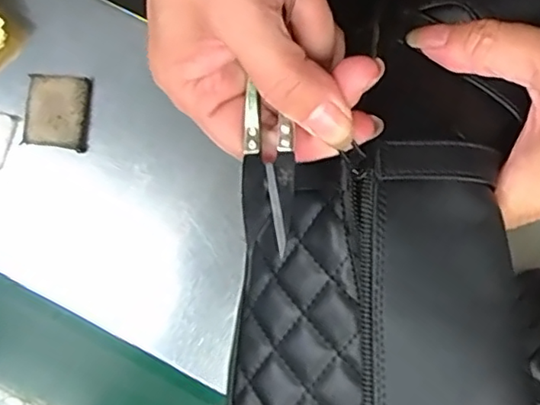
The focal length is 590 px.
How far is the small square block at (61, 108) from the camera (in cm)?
49.6
